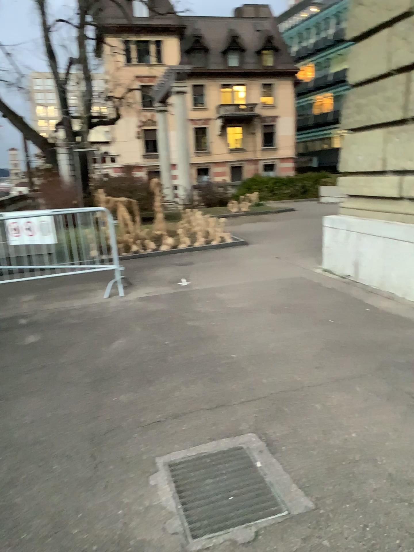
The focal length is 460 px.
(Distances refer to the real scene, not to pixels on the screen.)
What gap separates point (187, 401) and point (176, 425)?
0.29 meters

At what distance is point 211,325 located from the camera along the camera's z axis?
4391mm

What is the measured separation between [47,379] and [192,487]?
1.77m

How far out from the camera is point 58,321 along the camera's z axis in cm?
491

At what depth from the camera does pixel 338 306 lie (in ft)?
15.1

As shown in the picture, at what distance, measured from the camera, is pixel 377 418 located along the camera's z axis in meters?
2.57

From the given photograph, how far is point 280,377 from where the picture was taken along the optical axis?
319 centimetres

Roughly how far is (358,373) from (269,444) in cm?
101

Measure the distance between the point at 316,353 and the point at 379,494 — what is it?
61.3 inches

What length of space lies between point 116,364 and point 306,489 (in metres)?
1.99

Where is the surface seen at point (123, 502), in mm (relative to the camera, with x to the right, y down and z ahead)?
(-381, 1065, 2098)

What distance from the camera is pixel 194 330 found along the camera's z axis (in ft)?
14.2

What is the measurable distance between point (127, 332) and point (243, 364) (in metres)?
1.41

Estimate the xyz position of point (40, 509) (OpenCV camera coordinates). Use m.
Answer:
(-0.76, 1.10, 2.10)

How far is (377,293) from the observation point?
488cm

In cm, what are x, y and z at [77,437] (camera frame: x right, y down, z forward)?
(-75, 98, 266)

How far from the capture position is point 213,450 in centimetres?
242

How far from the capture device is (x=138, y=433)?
104 inches
